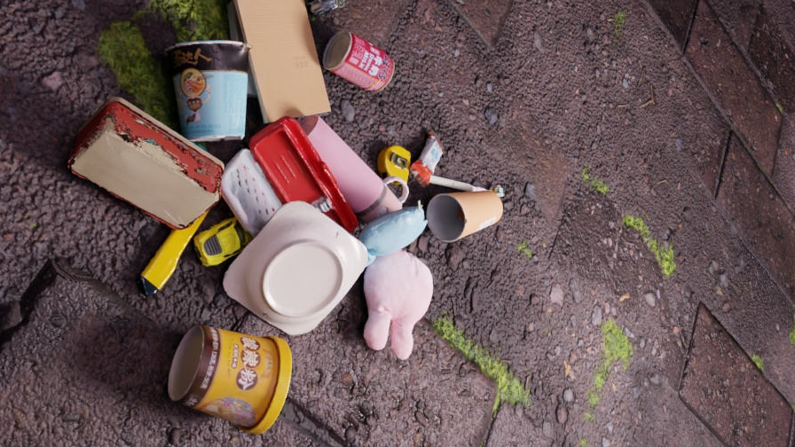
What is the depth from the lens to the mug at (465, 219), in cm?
133.1
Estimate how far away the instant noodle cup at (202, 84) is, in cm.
103.8
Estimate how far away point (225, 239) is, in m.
1.04
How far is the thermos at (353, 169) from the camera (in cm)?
117.9
